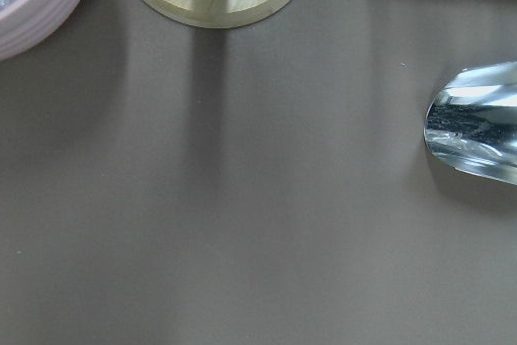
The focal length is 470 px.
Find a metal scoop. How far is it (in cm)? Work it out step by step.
Location: (508, 133)
Endpoints: (500, 64), (500, 181)
Apparent size = 181 - 64 = 117 px
True size: about 7.9 cm
Depth = focal length * true size / apparent size = 470 * 7.9 / 117 = 31.7 cm
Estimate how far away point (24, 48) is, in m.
0.277
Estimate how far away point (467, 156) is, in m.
0.319
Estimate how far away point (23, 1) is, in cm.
22.8
